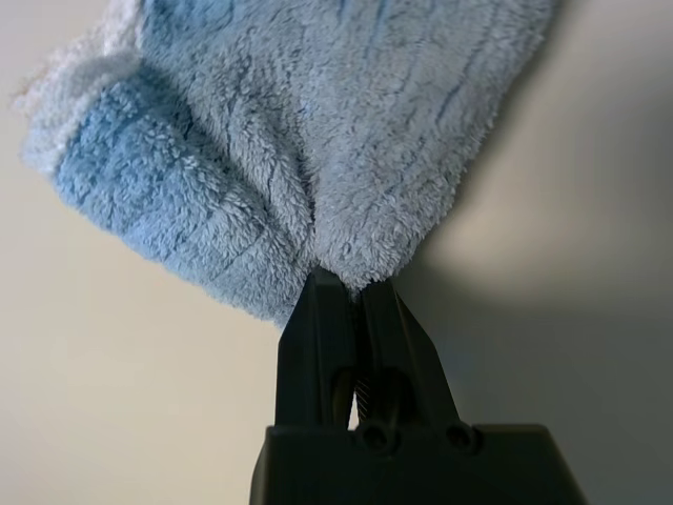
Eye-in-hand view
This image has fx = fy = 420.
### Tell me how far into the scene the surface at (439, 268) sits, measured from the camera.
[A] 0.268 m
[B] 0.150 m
B

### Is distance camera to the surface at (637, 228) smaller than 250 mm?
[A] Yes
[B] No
A

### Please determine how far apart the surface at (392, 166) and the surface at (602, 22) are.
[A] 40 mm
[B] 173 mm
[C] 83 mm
C

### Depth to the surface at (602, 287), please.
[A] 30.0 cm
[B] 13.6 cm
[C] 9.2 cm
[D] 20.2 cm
B

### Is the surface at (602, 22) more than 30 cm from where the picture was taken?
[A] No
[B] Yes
A

